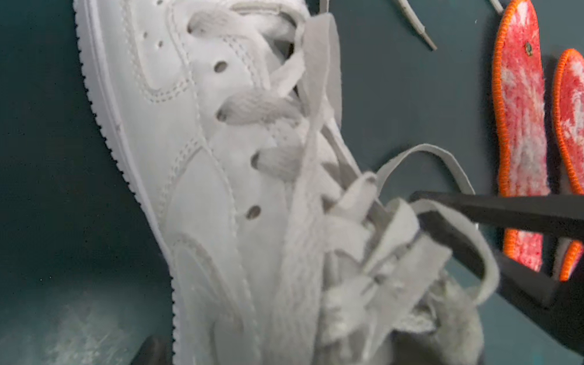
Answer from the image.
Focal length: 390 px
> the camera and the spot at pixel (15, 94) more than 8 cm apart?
yes
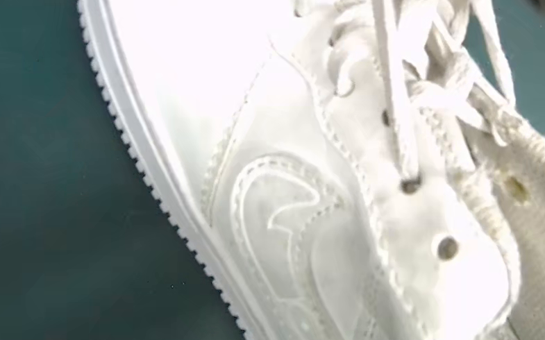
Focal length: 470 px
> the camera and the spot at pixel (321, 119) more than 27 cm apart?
no
